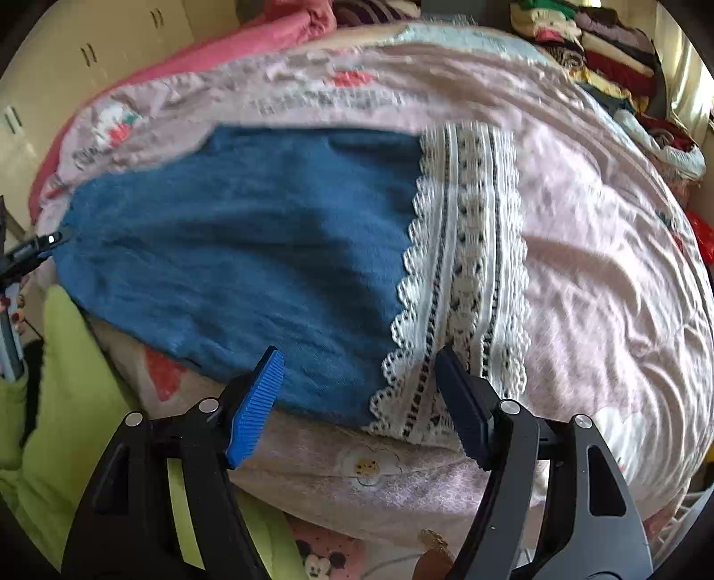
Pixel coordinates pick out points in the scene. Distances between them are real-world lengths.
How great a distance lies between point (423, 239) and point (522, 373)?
0.09m

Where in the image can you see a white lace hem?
[469,268]

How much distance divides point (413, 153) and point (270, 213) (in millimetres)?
117

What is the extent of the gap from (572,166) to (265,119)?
1.088 ft

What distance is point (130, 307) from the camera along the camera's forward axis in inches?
6.37

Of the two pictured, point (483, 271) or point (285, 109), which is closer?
point (483, 271)

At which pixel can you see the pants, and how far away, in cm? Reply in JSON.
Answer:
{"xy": [246, 241], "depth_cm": 17.0}

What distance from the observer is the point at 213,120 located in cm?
31.2

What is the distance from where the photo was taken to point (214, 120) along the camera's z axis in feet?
1.02

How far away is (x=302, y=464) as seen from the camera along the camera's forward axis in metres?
0.12

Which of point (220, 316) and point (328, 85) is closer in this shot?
point (220, 316)

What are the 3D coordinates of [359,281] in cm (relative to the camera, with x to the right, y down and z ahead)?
(0.2, -0.2, 14.8)

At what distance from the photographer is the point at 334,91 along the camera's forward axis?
0.30m

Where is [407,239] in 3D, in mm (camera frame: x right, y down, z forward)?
(30, -27, 158)

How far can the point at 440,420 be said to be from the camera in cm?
11.1

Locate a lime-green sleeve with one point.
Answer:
(67, 402)

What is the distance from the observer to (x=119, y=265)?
18.6cm

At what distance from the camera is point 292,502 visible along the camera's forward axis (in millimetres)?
112

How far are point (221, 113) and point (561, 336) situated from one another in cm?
46.9

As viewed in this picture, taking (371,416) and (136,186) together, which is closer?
(371,416)
